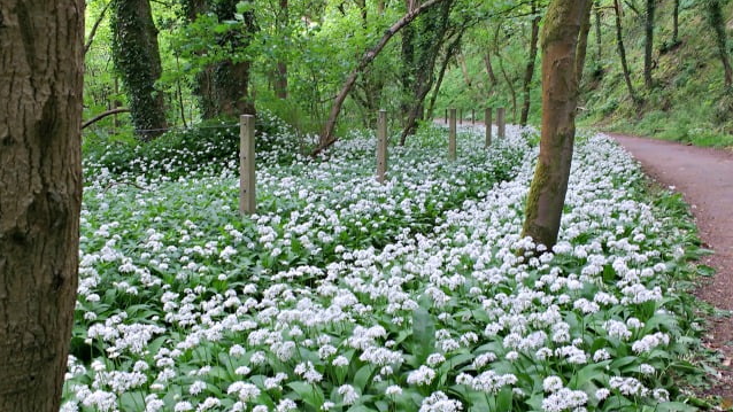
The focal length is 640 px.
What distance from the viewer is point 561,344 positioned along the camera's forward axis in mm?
4288

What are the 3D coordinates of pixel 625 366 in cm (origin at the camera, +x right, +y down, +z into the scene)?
(167, 104, 408)

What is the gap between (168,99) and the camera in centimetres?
2661

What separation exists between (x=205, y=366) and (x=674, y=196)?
8.09 meters

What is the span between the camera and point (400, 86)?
1828 cm

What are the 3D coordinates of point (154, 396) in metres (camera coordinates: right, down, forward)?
(-1.21, 1.09, 3.60)

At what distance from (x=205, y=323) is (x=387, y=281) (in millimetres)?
1573

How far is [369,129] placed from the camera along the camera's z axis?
19.0 m

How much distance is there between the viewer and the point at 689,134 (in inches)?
806

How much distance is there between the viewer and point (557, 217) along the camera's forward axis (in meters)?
6.63

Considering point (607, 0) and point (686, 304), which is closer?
point (686, 304)

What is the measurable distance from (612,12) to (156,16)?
29157 mm

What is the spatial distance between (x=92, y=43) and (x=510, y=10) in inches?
786

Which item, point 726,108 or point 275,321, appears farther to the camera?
point 726,108

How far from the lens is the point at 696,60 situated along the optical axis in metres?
26.9

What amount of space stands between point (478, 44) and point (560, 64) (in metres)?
29.1

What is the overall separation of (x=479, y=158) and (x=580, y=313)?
10381mm

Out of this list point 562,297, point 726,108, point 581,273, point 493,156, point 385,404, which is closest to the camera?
point 385,404

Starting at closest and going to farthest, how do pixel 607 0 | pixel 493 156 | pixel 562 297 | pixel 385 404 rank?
pixel 385 404 < pixel 562 297 < pixel 493 156 < pixel 607 0

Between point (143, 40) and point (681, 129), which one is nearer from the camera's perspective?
point (143, 40)

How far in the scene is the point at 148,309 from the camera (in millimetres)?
5861

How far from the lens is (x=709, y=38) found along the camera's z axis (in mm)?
27489

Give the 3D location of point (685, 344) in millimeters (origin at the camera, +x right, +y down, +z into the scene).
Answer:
(2310, 1008, 4580)
